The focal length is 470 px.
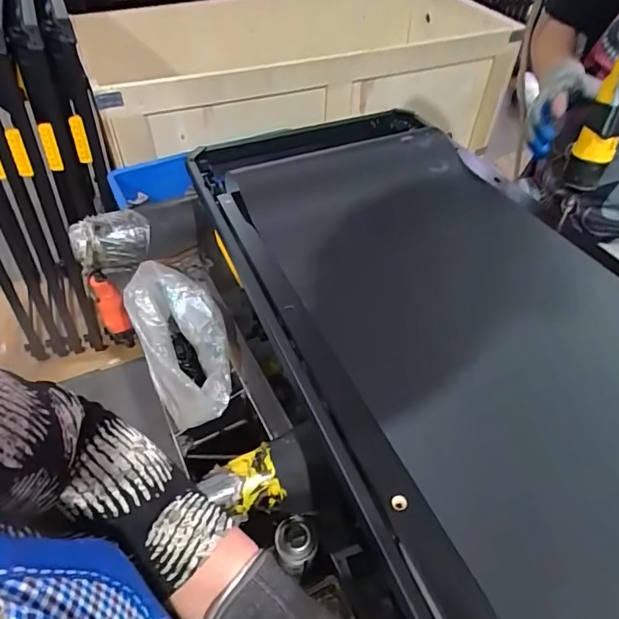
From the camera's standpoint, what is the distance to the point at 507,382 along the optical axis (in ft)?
1.99

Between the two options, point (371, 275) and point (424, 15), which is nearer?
point (371, 275)

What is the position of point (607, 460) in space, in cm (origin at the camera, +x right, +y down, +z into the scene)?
(37.0, 18.7, 58.9)

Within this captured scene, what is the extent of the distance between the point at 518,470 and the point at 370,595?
9.60 inches

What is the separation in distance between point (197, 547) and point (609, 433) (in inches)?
20.14

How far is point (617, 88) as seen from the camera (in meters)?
0.55

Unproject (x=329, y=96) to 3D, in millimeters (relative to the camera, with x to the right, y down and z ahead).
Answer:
(63, -680, 1493)

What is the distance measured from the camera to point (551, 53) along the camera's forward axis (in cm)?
85.1

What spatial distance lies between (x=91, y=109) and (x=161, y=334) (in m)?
0.74

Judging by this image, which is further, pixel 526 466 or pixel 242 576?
pixel 526 466

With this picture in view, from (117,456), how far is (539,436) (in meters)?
0.51

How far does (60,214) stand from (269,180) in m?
1.00

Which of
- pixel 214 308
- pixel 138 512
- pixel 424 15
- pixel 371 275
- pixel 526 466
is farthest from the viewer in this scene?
pixel 424 15

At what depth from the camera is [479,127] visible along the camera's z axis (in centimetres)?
181.6

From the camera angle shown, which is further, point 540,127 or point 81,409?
point 540,127

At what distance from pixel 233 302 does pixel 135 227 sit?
0.23m

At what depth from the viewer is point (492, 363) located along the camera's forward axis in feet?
1.99

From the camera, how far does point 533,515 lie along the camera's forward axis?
1.974 feet

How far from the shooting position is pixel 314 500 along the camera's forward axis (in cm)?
53.9

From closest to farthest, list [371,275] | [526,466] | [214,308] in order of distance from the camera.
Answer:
[526,466] < [371,275] < [214,308]

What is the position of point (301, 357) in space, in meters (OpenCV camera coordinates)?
(-0.010, 0.060, 0.593)

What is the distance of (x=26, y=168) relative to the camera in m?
1.27

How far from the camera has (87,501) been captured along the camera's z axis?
340 millimetres
